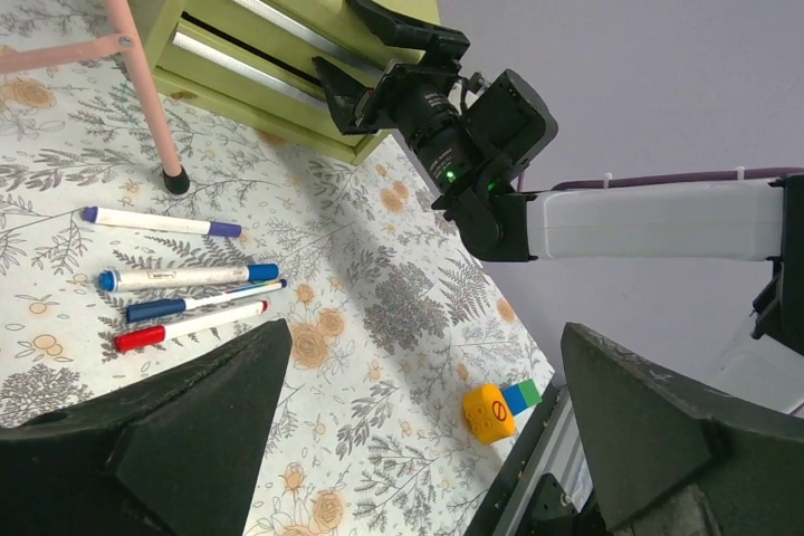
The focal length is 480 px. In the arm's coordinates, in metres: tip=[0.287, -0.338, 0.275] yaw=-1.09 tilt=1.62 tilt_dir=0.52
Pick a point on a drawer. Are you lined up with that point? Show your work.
Drawer: at (202, 58)
Going straight down, the gripper lands at: (136, 525)
Gap right in the picture ≈ -0.115 m (measured in the arm's xy plane; from this camera angle, the point appears right of the landing spot)
Gap up in the picture ≈ 0.374 m
Picture right, in the arm's axes = (cos(yaw), sin(yaw)) = (cos(-1.09), sin(-1.09)) = (0.462, -0.887)
Picture up, in the arm's axes = (-sin(yaw), cos(yaw)) = (0.887, 0.462)
Move = gap right × picture right + gap up × picture up = -0.115 × (0.462, -0.887) + 0.374 × (0.887, 0.462) = (0.279, 0.275) m
New position = tip + move = (0.287, -0.338) + (0.279, 0.275) = (0.566, -0.063) m
Distance to move = √(0.279² + 0.275²) = 0.392 m
Lined up (within 0.02 m)? 0.392 ≥ 0.02, so no
